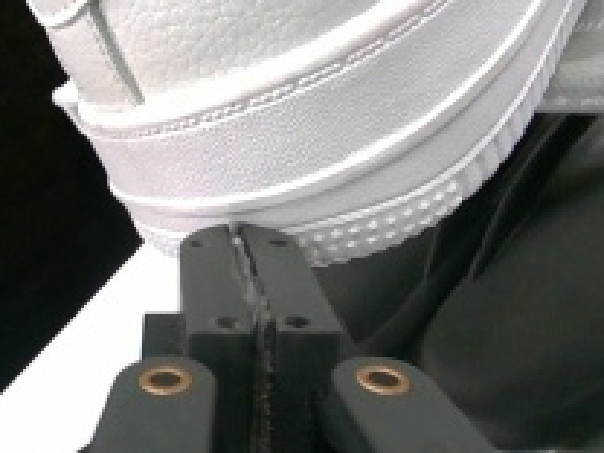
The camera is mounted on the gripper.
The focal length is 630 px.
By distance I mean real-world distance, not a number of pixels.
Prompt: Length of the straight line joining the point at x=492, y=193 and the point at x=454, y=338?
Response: 83 millimetres

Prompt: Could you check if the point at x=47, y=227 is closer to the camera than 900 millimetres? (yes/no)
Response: No

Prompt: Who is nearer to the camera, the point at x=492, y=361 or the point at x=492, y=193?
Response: The point at x=492, y=361

